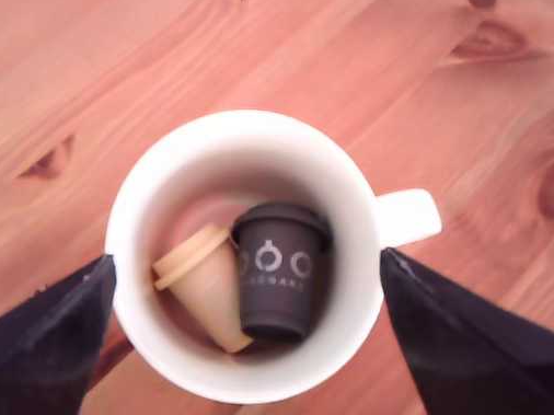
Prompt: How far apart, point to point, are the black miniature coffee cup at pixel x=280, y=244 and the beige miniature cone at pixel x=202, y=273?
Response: Approx. 3.1 cm.

